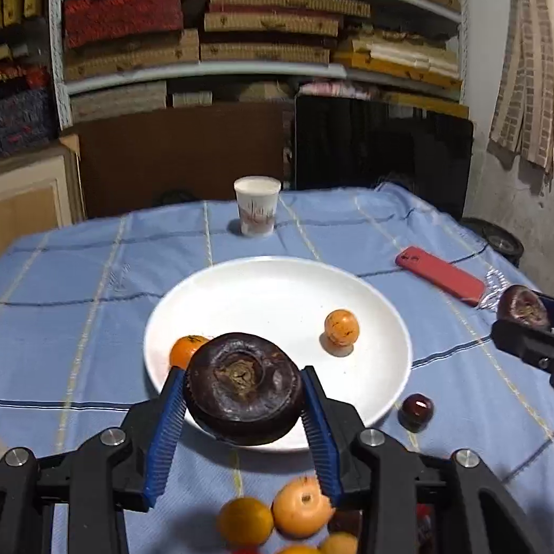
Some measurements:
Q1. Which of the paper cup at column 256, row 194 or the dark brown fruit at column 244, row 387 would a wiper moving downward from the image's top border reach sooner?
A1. the paper cup

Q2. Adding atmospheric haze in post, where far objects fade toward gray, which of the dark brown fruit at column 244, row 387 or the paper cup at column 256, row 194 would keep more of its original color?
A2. the dark brown fruit

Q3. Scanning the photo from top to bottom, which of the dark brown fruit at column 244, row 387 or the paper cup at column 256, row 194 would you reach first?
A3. the paper cup

